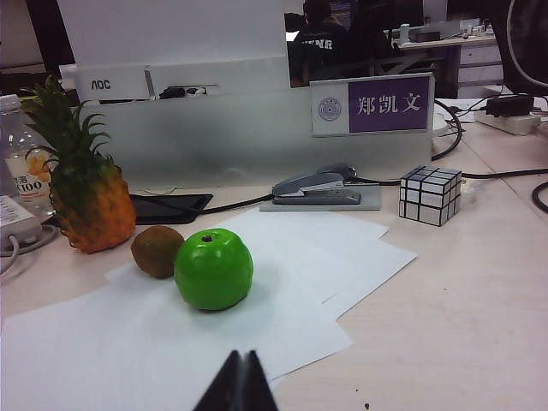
(1) If the silver cube at (430, 193) and the kiwi swapped places, would the silver cube at (430, 193) end up farther left in the picture?
A. no
B. yes
Solution: B. yes
(2) Scanning the picture right to left like Arabic text, which would you reach first, the stapler or the kiwi?
A. the kiwi
B. the stapler
Solution: B. the stapler
(3) Suppose the planner mirrors the frame horizontally. Which side, left or right, holds the pineapple?
A. right
B. left
Solution: A. right
(4) Starting above the silver cube at (430, 193), does the gripper need to move left in the image to reach the pineapple?
A. no
B. yes
Solution: B. yes
(5) Would nudging the stapler leftward in the camera's view give it more room from the apple?
A. yes
B. no
Solution: B. no
(6) If the apple and the stapler were towed in a line straight toward the camera, would the stapler be in front?
A. yes
B. no
Solution: B. no
